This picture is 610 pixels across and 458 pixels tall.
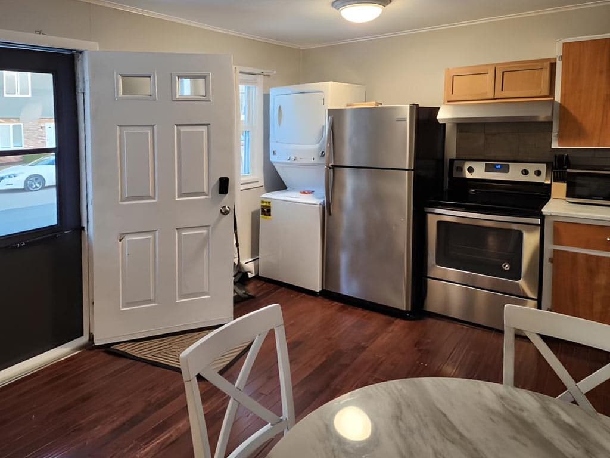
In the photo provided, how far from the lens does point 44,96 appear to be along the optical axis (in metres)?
2.86

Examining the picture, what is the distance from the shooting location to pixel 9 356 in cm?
285

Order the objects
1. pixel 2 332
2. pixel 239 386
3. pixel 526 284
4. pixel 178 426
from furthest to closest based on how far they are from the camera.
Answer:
pixel 526 284, pixel 2 332, pixel 178 426, pixel 239 386

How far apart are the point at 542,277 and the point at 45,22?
3.49 meters

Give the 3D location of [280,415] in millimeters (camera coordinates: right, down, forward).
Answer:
(-124, 936, 2490)

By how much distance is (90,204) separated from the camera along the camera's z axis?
3107 mm

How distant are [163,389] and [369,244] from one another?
1.90 m

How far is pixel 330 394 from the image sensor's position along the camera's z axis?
8.77ft

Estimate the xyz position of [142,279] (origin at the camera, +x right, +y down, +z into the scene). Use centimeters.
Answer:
(-107, 33, 328)

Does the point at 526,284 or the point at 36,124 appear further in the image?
the point at 526,284

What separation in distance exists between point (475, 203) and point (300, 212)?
1.42m

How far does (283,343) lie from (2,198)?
6.64 feet

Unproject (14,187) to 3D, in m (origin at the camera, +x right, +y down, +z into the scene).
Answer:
(-1.60, -0.23, 2.74)

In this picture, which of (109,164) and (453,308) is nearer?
(109,164)

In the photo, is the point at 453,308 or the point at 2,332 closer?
the point at 2,332

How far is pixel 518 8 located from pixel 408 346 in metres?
2.47

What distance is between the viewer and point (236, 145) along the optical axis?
14.4ft

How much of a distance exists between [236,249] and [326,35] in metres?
2.07

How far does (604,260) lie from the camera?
3.06 m

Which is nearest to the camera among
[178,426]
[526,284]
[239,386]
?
[239,386]

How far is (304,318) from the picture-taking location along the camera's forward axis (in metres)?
3.77

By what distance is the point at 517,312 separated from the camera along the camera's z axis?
1546 mm

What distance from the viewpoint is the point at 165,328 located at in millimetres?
3400
